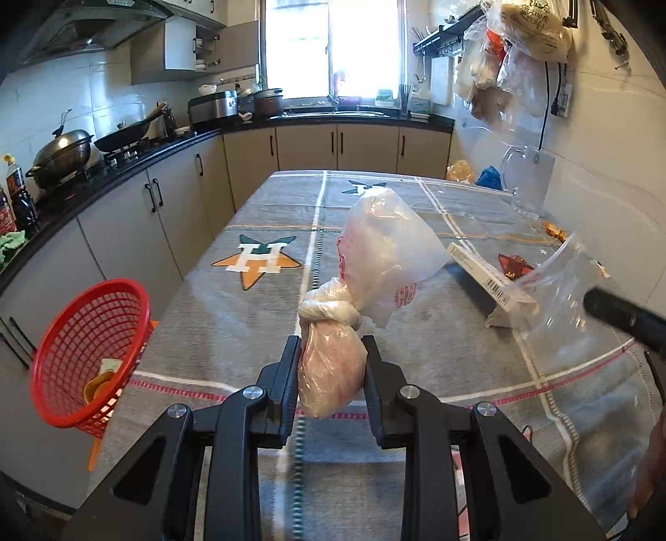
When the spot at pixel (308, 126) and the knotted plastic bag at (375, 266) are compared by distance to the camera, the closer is the knotted plastic bag at (375, 266).
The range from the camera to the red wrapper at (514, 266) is 226 mm.
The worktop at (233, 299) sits 233 mm from the camera.
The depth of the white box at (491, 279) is 208 mm.
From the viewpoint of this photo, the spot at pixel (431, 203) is 433 mm away.
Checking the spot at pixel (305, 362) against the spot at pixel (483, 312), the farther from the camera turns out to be the spot at pixel (483, 312).
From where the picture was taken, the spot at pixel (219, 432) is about 56 mm away.
